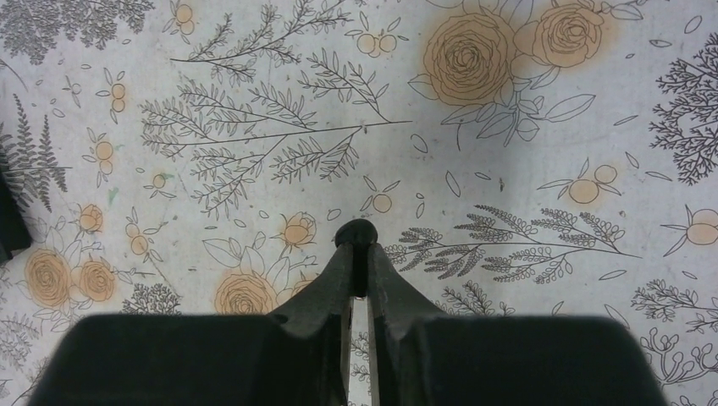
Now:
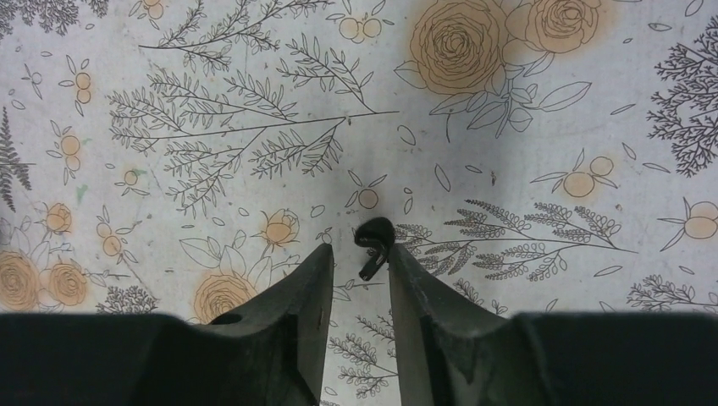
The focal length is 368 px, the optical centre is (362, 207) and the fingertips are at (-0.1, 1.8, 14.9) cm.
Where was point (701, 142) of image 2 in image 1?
[702, 152]
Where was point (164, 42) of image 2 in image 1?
[194, 56]
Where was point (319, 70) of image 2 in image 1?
[338, 82]
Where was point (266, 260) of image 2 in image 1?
[284, 260]
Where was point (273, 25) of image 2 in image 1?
[296, 41]
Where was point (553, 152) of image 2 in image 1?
[559, 160]
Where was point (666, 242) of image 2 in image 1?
[669, 247]
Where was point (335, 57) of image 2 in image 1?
[353, 70]
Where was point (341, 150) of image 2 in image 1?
[357, 157]
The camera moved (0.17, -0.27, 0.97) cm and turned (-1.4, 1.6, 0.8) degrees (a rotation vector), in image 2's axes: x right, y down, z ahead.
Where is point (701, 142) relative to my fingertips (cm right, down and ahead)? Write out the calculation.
Match in image 1: (702, 152)
Lens distortion: small
With the camera's turn undone = (702, 152) rotated by (1.4, -1.6, -0.8) degrees = (684, 140)
Disparity in x = 684 - 701 = -17 px
Pixels from centre = 684 - 362 = 322 px
Depth = (focal length × move right - pixels from centre × move ahead) / disparity = (368 × 0.17 - 322 × 0.97) / (-17) = (62.56 - 312.34) / (-17) = -249.78 / (-17) = 14.7 cm
Right of the camera ≈ 13.8 cm
Down from the camera ≈ -2.6 cm
From the fingertips = (right, down, depth) - fingertips = (13.8, -2.6, 14.7) - (-0.1, 1.8, 14.9) = (13.9, -4.4, -0.2) cm
Is that point where the fingertips would close? no
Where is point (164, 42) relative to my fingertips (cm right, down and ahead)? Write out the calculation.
Match in image 1: (194, 56)
Lens distortion: small
With the camera's turn undone = (194, 56) rotated by (1.4, -1.6, -0.8) degrees = (177, 46)
Disparity in x = 177 - 164 = 13 px
Pixels from centre = 177 - 362 = -185 px
Depth = (focal length × move right - pixels from centre × move ahead) / disparity = (368 × 0.17 - (-185) × 0.97) / 13 = (62.56 - (-179.45)) / 13 = 242.01 / 13 = 18.6 cm
Right of the camera = (x - centre x) × depth / focal length = (164 - 362) × 18.6 / 368 = -10.0 cm
Down from the camera = (y - centre y) × depth / focal length = (42 - 207) × 18.6 / 368 = -8.3 cm
From the fingertips = (right, down, depth) - fingertips = (-10.0, -8.3, 18.6) - (-0.1, 1.8, 14.9) = (-9.9, -10.1, 3.7) cm
Is that point where the fingertips would close? no
